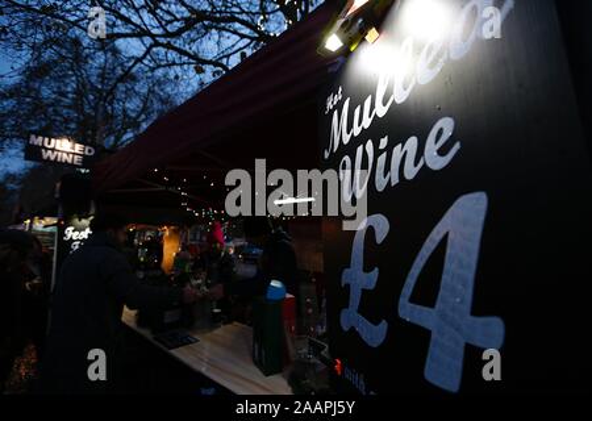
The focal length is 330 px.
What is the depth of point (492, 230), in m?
0.84
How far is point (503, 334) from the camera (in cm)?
81.3
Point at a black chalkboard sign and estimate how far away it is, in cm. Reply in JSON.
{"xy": [59, 151], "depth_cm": 406.7}
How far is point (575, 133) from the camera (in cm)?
73.6
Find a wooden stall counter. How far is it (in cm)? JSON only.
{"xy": [221, 358], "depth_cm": 201.7}
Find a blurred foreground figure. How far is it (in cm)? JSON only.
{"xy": [96, 313], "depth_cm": 197.6}
